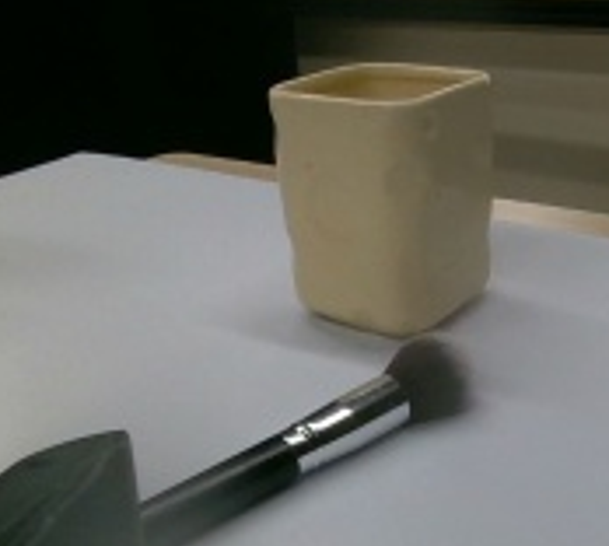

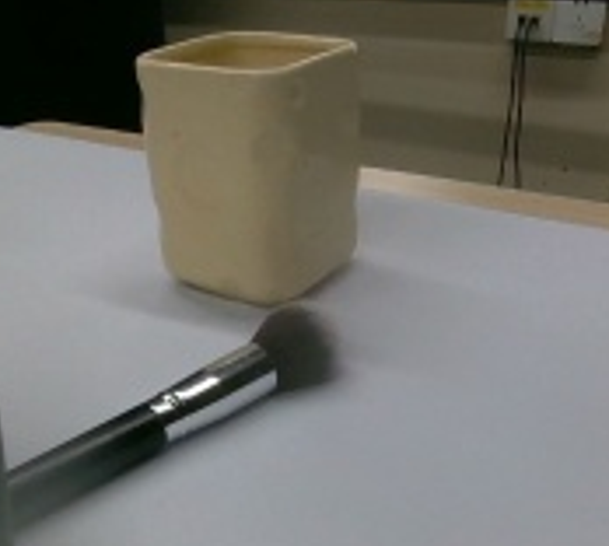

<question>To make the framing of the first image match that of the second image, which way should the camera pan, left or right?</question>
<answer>right</answer>
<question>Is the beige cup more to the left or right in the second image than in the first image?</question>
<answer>left</answer>
